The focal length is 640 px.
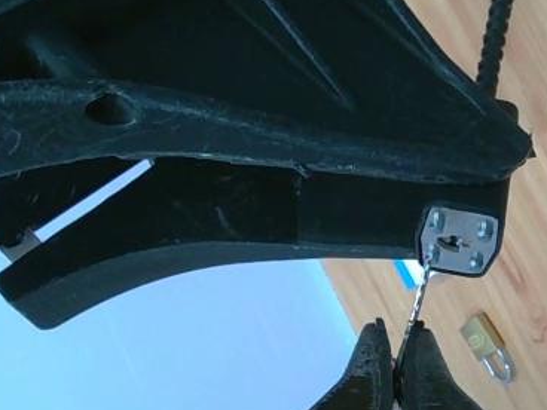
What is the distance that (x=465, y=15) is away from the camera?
391mm

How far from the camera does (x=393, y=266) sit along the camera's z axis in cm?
60.1

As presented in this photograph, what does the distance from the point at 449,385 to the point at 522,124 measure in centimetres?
31.1

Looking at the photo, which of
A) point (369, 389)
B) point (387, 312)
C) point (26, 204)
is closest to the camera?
point (369, 389)

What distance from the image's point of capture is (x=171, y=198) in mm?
177

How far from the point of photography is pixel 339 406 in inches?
3.61

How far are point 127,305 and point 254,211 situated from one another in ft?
1.930

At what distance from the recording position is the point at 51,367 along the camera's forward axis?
2.288 ft

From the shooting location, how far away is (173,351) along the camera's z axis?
0.725 metres

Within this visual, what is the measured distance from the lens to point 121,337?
719 mm

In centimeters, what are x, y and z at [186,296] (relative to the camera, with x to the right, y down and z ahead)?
(-9.4, 10.3, 74.7)

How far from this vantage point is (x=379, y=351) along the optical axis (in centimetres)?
11.6

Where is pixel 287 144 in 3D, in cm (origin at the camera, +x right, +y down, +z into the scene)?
(0.3, -1.1, 12.7)

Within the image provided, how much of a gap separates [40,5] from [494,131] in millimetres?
87

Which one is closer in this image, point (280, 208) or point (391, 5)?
point (391, 5)

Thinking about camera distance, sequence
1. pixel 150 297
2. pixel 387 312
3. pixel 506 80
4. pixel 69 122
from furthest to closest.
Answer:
pixel 150 297, pixel 387 312, pixel 506 80, pixel 69 122

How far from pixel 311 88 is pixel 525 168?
292 millimetres

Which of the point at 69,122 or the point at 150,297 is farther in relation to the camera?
the point at 150,297

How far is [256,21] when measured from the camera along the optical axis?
140 millimetres

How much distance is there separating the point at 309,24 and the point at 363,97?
0.021 m

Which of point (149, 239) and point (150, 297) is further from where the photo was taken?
point (150, 297)

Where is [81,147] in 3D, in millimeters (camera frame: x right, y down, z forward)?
(-35, -10, 131)

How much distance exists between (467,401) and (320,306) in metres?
0.688
